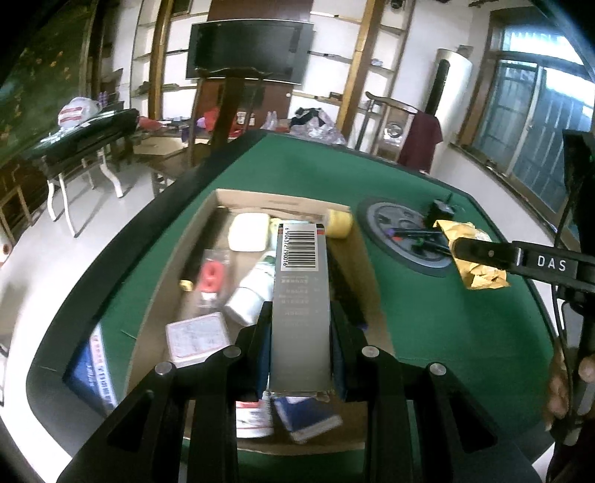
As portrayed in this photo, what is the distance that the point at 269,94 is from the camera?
5.902ft

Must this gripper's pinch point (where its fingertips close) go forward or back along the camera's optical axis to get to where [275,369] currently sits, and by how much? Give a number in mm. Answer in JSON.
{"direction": "back", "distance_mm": 45}

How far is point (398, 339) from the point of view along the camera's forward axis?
0.216 meters

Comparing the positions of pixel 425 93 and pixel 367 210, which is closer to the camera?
pixel 367 210

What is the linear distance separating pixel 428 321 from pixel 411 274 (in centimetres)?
8.0

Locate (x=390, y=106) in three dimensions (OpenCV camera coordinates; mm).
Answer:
(535, -847, 1056)

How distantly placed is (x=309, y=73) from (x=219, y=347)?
229.0cm

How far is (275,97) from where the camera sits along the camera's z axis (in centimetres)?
181.7

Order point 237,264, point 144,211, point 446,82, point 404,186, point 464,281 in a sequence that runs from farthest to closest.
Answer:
point 446,82 → point 404,186 → point 144,211 → point 237,264 → point 464,281

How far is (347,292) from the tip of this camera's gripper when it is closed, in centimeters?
12.0

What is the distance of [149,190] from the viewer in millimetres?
1553

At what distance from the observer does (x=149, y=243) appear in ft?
0.804

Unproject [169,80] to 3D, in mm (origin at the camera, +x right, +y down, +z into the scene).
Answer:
(-1414, -1878, 1656)

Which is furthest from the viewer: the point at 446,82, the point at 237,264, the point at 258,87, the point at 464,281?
the point at 446,82

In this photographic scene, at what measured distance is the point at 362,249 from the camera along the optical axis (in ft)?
0.870

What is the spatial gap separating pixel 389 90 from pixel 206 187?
2.136m

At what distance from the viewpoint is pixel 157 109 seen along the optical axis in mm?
1846

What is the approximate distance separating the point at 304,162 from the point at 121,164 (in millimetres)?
2468

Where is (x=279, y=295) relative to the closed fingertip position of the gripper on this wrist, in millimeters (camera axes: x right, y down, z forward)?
(-9, -15, -27)

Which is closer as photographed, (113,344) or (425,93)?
(113,344)

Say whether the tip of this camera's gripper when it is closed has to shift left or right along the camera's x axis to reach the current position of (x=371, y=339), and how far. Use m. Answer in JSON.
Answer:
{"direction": "right", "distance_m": 0.070}

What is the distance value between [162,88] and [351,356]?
2.916 m

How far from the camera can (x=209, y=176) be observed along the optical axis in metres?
0.394

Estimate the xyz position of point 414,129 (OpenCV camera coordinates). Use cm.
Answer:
(66.9, -70.5, 105.9)

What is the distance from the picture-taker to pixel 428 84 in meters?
1.457

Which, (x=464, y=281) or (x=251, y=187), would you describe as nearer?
(x=464, y=281)

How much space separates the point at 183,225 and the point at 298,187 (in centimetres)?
22.5
